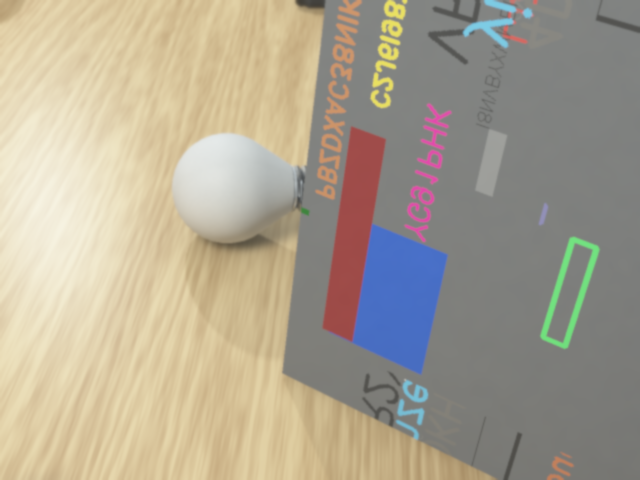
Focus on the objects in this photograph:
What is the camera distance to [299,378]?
242 mm

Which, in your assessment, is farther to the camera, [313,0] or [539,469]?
[313,0]

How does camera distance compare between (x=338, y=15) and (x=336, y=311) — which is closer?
(x=338, y=15)

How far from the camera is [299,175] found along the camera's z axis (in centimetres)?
28.5

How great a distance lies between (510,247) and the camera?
0.19 meters

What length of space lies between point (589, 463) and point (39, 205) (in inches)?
6.91

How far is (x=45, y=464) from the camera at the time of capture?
0.21m

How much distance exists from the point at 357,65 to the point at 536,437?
3.46 inches

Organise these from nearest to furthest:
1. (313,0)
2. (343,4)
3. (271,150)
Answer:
(343,4), (271,150), (313,0)

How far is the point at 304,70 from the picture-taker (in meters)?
0.40

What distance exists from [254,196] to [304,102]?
4.28 inches

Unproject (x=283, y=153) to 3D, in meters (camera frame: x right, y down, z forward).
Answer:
(-0.013, -0.030, 0.338)

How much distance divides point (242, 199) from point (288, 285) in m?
0.03

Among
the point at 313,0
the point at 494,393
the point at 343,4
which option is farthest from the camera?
the point at 313,0

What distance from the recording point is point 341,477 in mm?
219

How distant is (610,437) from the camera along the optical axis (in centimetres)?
20.2

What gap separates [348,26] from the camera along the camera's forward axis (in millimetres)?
191

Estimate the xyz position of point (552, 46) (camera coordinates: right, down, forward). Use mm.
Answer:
(40, -34, 171)

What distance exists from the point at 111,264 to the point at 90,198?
0.115 ft

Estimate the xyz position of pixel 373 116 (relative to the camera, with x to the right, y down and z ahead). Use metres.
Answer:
(0.011, -0.025, 0.197)

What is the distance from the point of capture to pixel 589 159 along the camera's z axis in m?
0.18

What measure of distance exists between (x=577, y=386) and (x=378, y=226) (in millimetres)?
52

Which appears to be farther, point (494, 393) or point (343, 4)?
point (494, 393)
